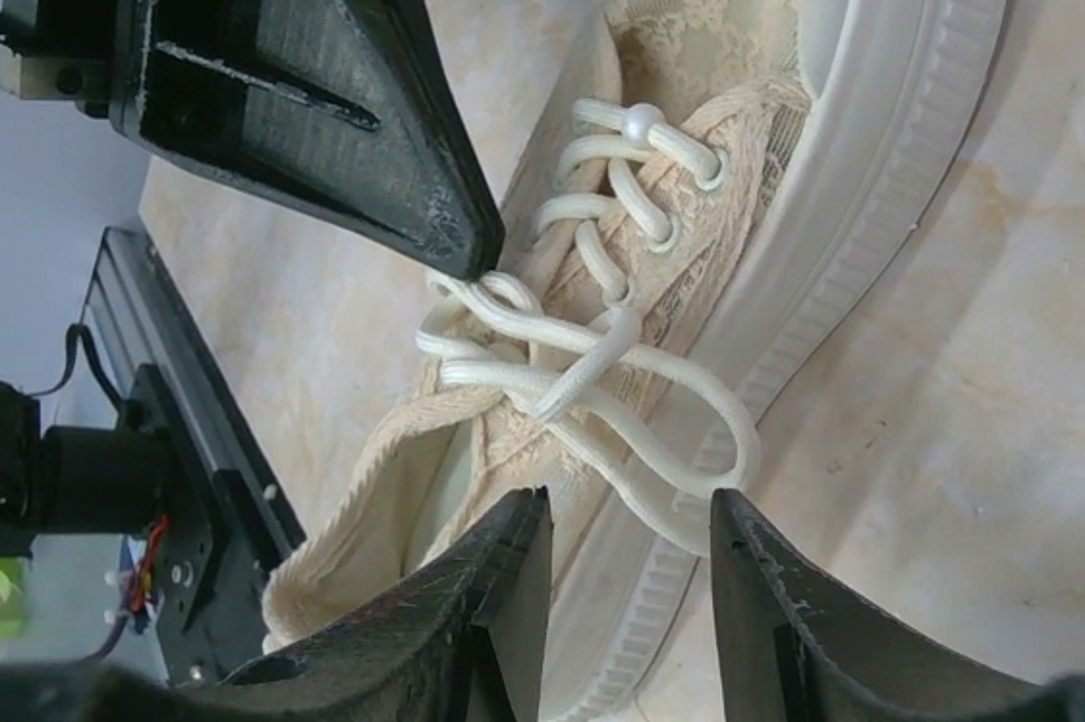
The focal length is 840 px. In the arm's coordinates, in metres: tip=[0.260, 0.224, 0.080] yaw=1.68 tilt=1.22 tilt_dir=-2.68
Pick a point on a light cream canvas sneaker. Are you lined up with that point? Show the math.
Light cream canvas sneaker: at (751, 130)
Where the gripper would land if lowered straight down: (828, 523)
Gap right in the picture ≈ 0.019 m (measured parallel to the ground, though from here the point appears left of the landing spot)
Gap up in the picture ≈ 0.072 m
Picture right, in the arm's axes = (cos(yaw), sin(yaw)) = (cos(1.68), sin(1.68)) = (-0.109, 0.994)
Picture up, in the arm's axes = (-sin(yaw), cos(yaw)) = (-0.994, -0.109)
Move = gap right * picture right + gap up * picture up = 0.019 * (-0.109, 0.994) + 0.072 * (-0.994, -0.109) = (-0.074, 0.011) m
Goal = tip + move = (0.260, 0.224) + (-0.074, 0.011) = (0.186, 0.235) m
Distance to move = sqrt((-0.074)^2 + 0.011^2) = 0.075 m
Lined up (within 0.02 m)? 0.075 >= 0.02, so no
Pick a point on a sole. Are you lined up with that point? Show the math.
Sole: at (877, 149)
Where the gripper would land if lowered straight down: (828, 523)
Gap right in the picture ≈ 0.035 m
Gap up in the picture ≈ 0.071 m
Picture right, in the arm's axes = (cos(yaw), sin(yaw)) = (cos(1.68), sin(1.68)) = (-0.109, 0.994)
Picture up, in the arm's axes = (-sin(yaw), cos(yaw)) = (-0.994, -0.109)
Move = gap right * picture right + gap up * picture up = 0.035 * (-0.109, 0.994) + 0.071 * (-0.994, -0.109) = (-0.074, 0.027) m
Goal = tip + move = (0.260, 0.224) + (-0.074, 0.027) = (0.186, 0.251) m
Distance to move = sqrt((-0.074)^2 + 0.027^2) = 0.079 m
Lined up (within 0.02 m)? 0.079 >= 0.02, so no
